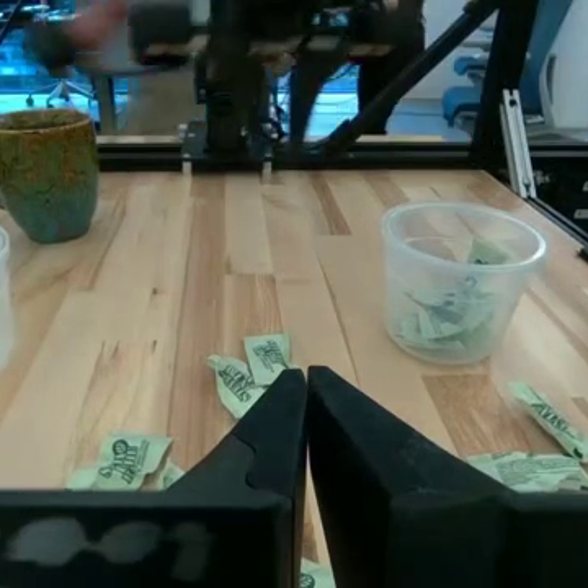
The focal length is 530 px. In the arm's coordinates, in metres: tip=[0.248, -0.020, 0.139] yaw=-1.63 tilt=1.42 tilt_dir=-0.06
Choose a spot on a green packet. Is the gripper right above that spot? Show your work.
Green packet: at (582, 448)
Going straight down, the gripper lands: below the picture
Error right in the picture ≈ 0.181 m
Error up in the picture ≈ 0.143 m
Picture right, in the arm's axes = (cos(yaw), sin(yaw)) = (cos(-1.63), sin(-1.63)) = (-0.059, -0.998)
Picture up, in the arm's axes = (-sin(yaw), cos(yaw)) = (0.998, -0.059)
Move = error right · picture right + error up · picture up = 0.181 · (-0.059, -0.998) + 0.143 · (0.998, -0.059) = (0.132, -0.189) m
Goal = tip + move = (0.248, -0.020) + (0.132, -0.189) = (0.380, -0.209) m
Distance to move = √(0.132² + (-0.189)²) = 0.231 m
Lined up (within 0.02 m)? 0.231 ≥ 0.02, so no
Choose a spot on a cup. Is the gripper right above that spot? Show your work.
Cup: at (38, 141)
Going straight down, the gripper lands: below the picture
Error right in the picture ≈ -0.209 m
Error up in the picture ≈ 0.392 m
Picture right, in the arm's axes = (cos(yaw), sin(yaw)) = (cos(-1.63), sin(-1.63)) = (-0.059, -0.998)
Picture up, in the arm's axes = (-sin(yaw), cos(yaw)) = (0.998, -0.059)
Move = error right · picture right + error up · picture up = -0.209 · (-0.059, -0.998) + 0.392 · (0.998, -0.059) = (0.404, 0.185) m
Goal = tip + move = (0.248, -0.020) + (0.404, 0.185) = (0.652, 0.165) m
Distance to move = √(0.404² + 0.185²) = 0.444 m
Lined up (within 0.02 m)? 0.444 ≥ 0.02, so no
